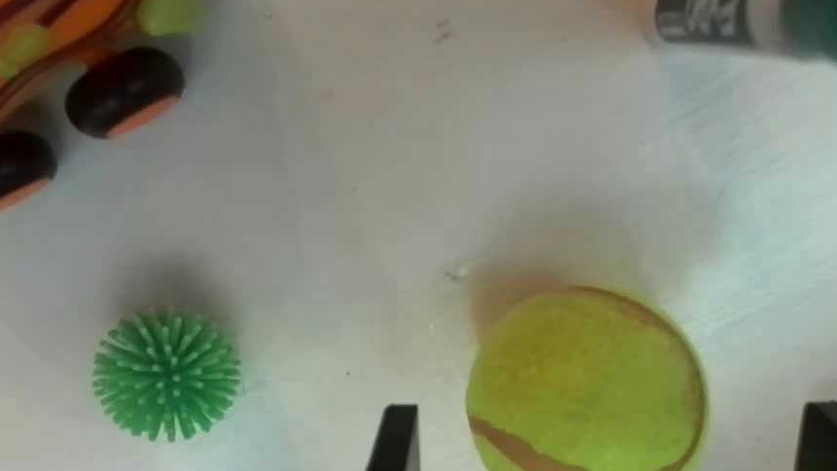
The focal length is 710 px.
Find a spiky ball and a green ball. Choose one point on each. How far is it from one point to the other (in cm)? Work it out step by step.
Spiky ball: pixel (166, 376), depth ≈ 19.4 cm
Green ball: pixel (586, 407), depth ≈ 15.7 cm
Difference in the image plane ≈ 10.9 cm
Depth difference = 19.4 − 15.7 = 3.7 cm
Straight-line distance = √(difference in the image plane² + depth difference²) = √(10.9² + 3.7²) = 11.5 cm
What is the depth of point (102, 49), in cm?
15.6
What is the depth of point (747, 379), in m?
0.217
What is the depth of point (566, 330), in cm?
16.2
